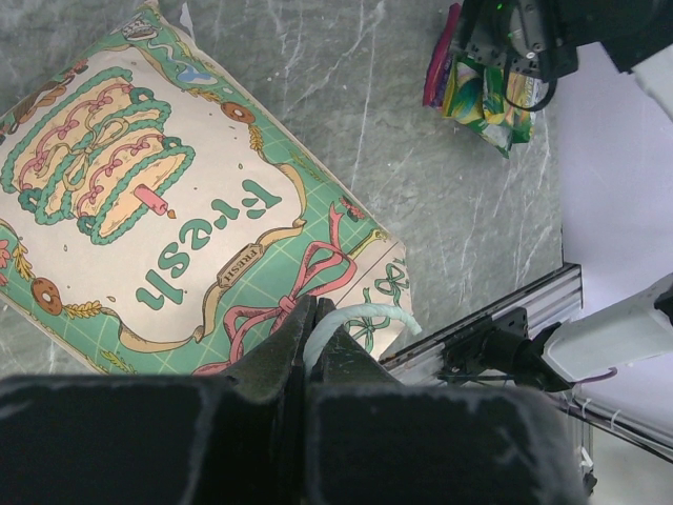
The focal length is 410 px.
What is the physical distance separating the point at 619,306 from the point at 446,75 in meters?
0.338

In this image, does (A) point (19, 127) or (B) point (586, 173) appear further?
(B) point (586, 173)

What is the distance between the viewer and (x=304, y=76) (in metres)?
0.445

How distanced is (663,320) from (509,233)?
0.316 metres

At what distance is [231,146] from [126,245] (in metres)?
0.069

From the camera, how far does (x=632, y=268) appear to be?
72.7 cm

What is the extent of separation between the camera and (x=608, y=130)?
0.692m

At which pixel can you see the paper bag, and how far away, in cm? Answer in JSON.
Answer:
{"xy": [158, 210], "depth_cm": 18.9}

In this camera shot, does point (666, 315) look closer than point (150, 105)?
No

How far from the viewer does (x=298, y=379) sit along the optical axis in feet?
0.256

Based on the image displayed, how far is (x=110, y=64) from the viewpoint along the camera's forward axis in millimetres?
240

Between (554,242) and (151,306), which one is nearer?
(151,306)

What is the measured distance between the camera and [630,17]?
9.83 inches

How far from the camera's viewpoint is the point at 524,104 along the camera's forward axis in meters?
0.526

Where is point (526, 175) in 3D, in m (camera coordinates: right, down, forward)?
(0.317, -0.133, 0.679)

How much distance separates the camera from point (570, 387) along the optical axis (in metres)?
0.524

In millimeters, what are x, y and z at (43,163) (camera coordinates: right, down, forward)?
(-150, -47, 209)
